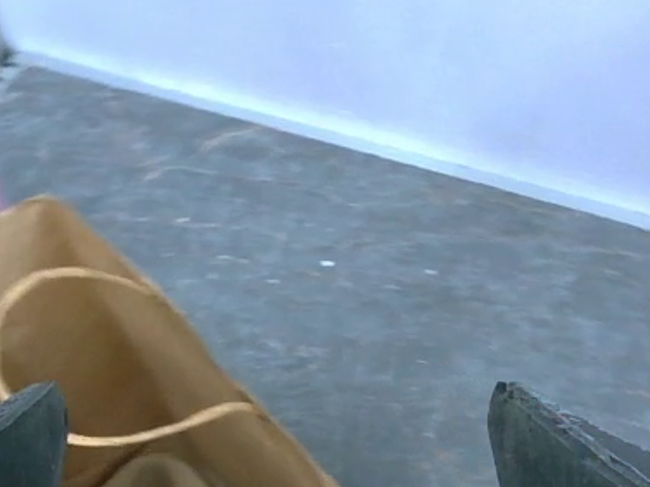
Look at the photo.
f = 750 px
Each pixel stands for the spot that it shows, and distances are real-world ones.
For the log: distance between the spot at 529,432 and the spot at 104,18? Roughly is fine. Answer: 33 inches
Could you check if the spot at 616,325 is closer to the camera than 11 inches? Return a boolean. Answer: false
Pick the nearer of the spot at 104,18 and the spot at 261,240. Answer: the spot at 261,240
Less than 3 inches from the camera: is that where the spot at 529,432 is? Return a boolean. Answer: false
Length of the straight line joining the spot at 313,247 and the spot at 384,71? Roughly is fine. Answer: 7 inches
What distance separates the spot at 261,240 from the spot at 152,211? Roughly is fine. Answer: 5 inches
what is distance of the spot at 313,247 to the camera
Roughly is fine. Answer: 29 inches
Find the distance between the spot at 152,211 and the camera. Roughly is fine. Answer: 30 inches
